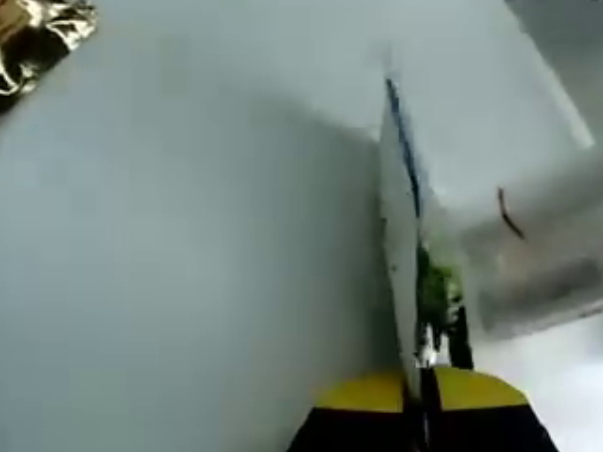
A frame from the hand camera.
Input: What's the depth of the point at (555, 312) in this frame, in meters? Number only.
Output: 0.168
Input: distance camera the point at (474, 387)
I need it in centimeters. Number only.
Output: 8.9
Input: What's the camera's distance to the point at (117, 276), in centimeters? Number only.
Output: 9.8
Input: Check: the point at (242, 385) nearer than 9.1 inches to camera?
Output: yes
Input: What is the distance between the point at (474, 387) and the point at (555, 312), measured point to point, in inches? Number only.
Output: 4.5
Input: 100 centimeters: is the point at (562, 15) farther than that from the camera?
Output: yes
